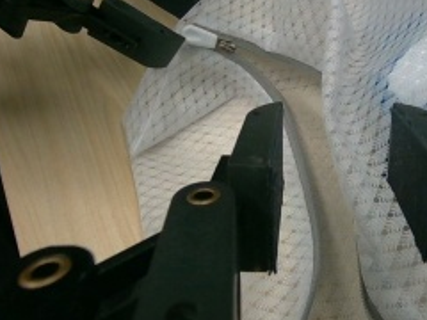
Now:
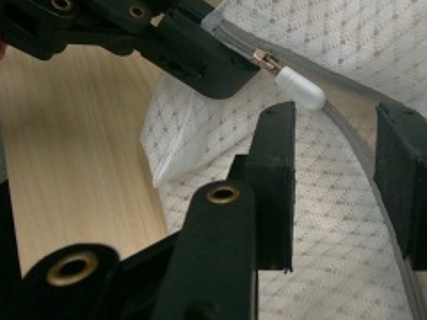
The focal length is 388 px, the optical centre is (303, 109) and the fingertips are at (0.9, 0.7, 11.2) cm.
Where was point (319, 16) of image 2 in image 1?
[258, 14]
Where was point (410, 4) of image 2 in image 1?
[308, 3]
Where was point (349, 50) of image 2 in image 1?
[278, 36]
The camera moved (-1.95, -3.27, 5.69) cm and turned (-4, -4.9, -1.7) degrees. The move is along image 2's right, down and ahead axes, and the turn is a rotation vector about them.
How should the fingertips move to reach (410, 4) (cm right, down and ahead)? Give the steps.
Match in image 1: (308, 3)
Lens distortion: small
Without the rotation = (308, 3) rotated by (4, 4.9, 1.7) degrees = (345, -27)
Shift in x = 345 - 410 = -65 px
Pixels from centre = 345 - 303 = 42 px
Depth = (focal length × move right - pixels from centre × move ahead) / shift = (388 × (-1.95) - 42 × 5.69) / (-65) = (-756.6 - 238.98) / (-65) = -995.58 / (-65) = 15.3 cm
Right of the camera = (x - centre x) × depth / focal length = (410 - 303) × 15.3 / 388 = 4.2 cm
Down from the camera = (y - centre y) × depth / focal length = (4 - 109) × 15.3 / 388 = -4.1 cm
Offset = (right, down, depth) - fingertips = (4.2, -4.1, 15.3) - (0.9, 0.7, 11.2) = (3.3, -4.8, 4.1) cm
Between the fingers? no
